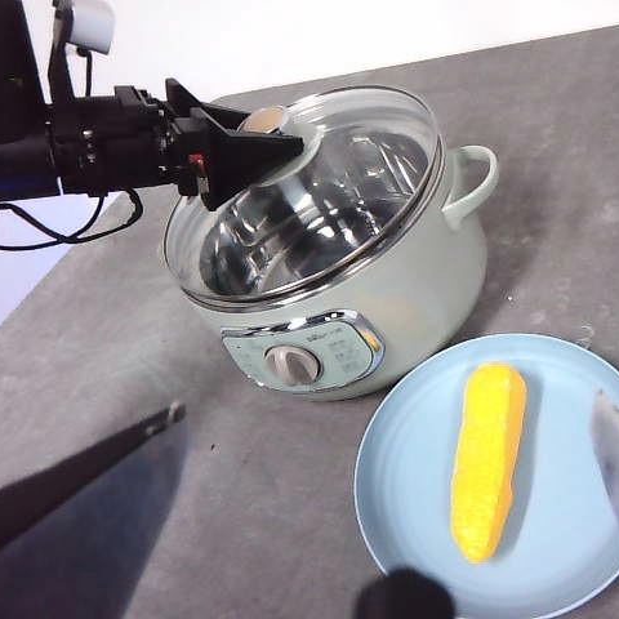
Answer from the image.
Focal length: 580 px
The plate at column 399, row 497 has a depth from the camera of 0.40 metres.
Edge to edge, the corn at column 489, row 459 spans 0.04 metres.
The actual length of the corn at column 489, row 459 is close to 0.13 metres.
